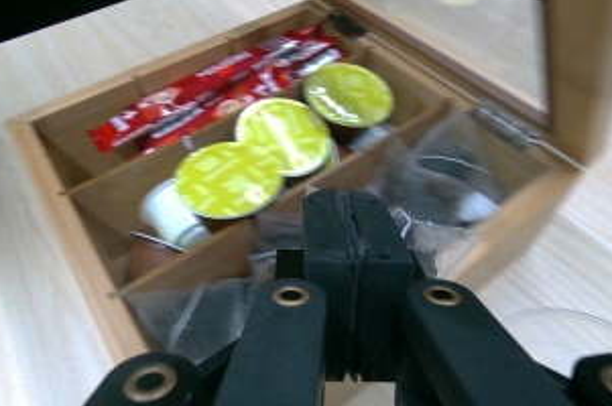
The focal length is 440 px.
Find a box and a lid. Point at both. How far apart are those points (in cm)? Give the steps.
Box: pixel (92, 183), depth: about 22.6 cm
Lid: pixel (226, 175), depth: about 21.7 cm
Difference across the image: about 7.0 cm
Depth difference = 22.6 - 21.7 = 0.9 cm
Distance = sqrt(difference across the image^2 + depth difference^2) = sqrt(7.0^2 + 0.9^2) = 7.1 cm
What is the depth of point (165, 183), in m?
0.241
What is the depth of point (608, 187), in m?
0.312
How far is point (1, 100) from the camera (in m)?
0.388
